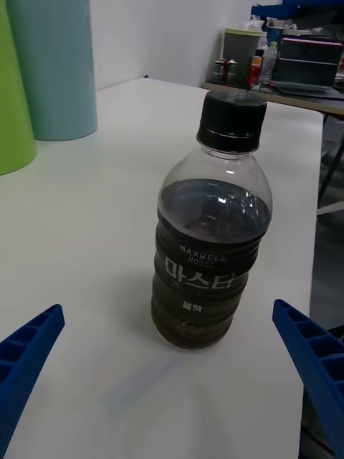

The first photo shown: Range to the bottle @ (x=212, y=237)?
0.149 m

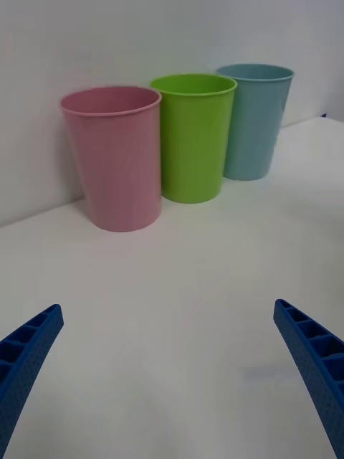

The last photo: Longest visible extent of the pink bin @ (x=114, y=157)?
0.266 m

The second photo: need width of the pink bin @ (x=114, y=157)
0.145 m

